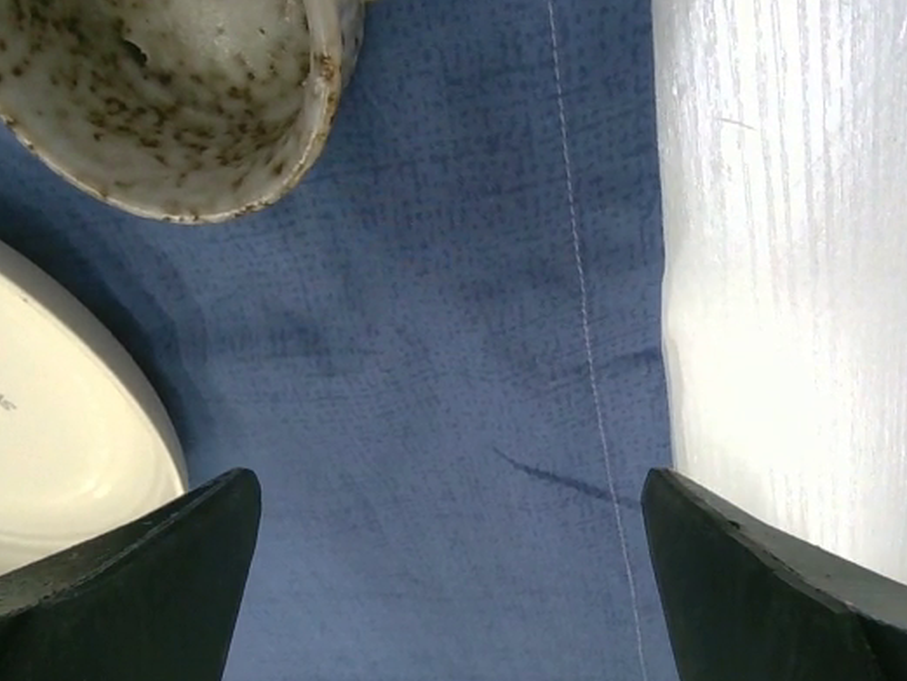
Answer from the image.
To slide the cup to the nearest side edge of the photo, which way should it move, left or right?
Left

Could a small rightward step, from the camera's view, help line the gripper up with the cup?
No

